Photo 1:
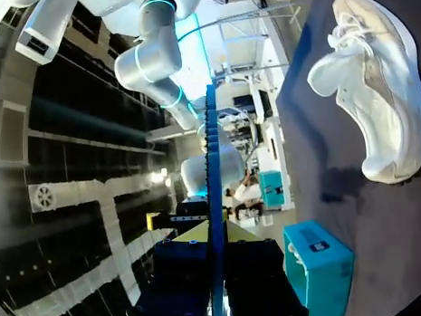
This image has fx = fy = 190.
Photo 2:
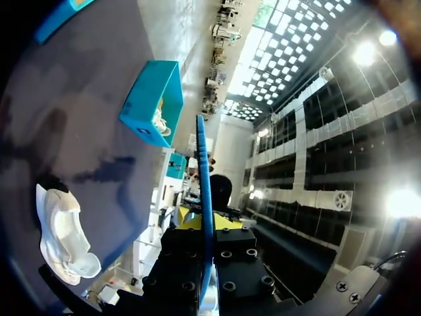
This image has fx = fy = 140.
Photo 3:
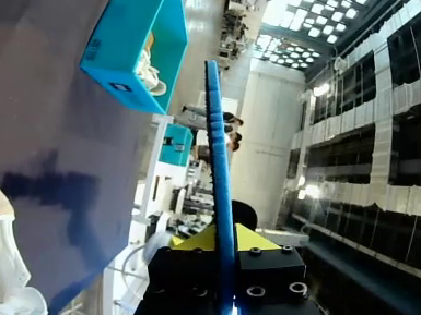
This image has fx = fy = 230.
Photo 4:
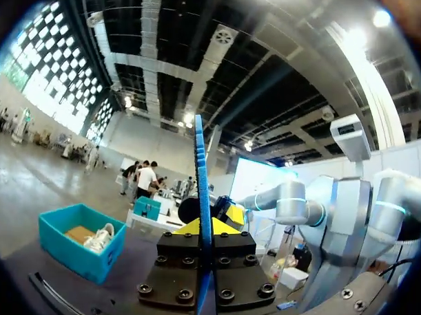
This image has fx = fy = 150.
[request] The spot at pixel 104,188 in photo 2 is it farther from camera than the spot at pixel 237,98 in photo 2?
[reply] nope
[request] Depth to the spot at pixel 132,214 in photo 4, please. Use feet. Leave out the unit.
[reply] 4.3
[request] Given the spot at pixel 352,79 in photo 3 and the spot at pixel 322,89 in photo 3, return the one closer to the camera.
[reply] spot at pixel 352,79 in photo 3
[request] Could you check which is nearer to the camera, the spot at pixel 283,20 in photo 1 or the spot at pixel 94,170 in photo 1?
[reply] spot at pixel 283,20 in photo 1
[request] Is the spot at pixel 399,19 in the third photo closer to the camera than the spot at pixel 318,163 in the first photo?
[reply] nope
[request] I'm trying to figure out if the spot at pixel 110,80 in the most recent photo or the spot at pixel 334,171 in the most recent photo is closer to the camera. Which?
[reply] spot at pixel 334,171 in the most recent photo
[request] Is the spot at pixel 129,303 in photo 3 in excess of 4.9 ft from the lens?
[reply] yep
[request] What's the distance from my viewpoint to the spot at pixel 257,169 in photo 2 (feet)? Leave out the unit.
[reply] 25.7
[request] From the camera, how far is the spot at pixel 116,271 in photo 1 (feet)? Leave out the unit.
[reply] 13.2
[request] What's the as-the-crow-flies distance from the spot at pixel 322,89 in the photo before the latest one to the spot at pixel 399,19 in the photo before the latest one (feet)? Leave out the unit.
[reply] 13.5
